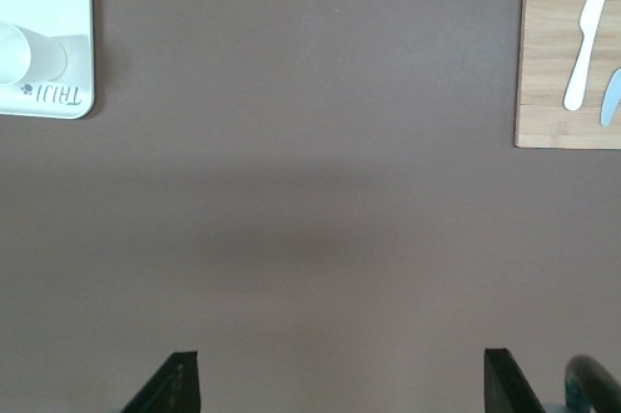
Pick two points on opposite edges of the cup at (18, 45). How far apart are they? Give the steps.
Real span ≈ 6.5 cm
Edge pixels: (18, 26), (18, 81)
Span in the image = 81 - 26 = 55 px
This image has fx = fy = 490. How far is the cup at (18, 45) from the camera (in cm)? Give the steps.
Distance from the camera = focal length × real span / span in the image = 490 × 6.5 / 55 = 57.9 cm
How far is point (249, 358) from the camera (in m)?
0.709
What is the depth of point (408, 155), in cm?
65.4
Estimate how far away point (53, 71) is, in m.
0.627
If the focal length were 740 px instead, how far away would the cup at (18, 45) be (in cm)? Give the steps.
Distance from the camera = focal length × real span / span in the image = 740 × 6.5 / 55 = 87.5 cm
